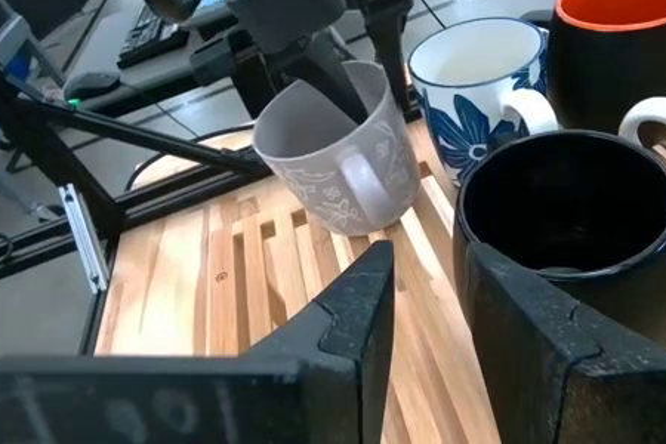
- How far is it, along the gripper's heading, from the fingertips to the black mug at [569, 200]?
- 129 mm.
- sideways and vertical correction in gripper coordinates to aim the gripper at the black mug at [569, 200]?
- 84 mm right, then 39 mm down.
